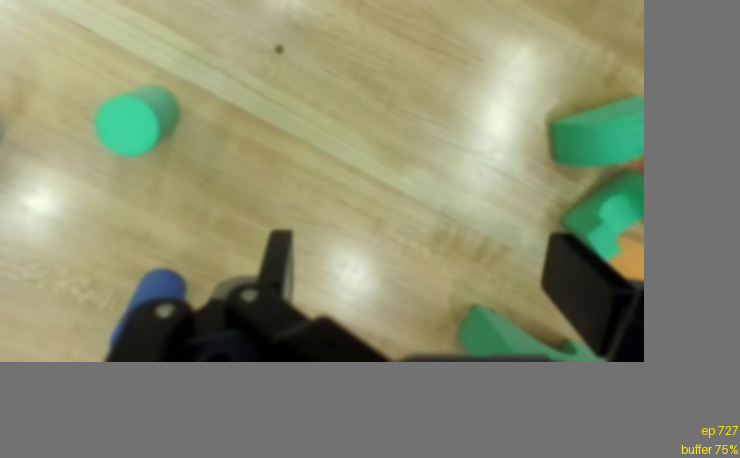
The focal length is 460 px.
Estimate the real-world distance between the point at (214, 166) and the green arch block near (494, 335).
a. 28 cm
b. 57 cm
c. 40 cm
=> a. 28 cm
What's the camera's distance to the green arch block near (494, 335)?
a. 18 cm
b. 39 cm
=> b. 39 cm
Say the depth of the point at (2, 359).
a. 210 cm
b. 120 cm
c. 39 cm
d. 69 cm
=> c. 39 cm
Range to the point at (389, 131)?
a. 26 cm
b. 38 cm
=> b. 38 cm
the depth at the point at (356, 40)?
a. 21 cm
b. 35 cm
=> b. 35 cm
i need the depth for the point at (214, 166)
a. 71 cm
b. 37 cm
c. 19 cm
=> b. 37 cm
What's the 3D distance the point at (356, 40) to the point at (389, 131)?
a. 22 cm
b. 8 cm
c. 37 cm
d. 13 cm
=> b. 8 cm
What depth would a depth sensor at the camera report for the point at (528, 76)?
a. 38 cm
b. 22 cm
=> a. 38 cm
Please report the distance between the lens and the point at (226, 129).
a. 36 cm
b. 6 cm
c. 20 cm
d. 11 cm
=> a. 36 cm
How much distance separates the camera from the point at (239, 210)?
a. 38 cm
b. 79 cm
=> a. 38 cm
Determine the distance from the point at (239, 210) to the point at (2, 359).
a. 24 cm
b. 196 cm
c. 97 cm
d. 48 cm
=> a. 24 cm
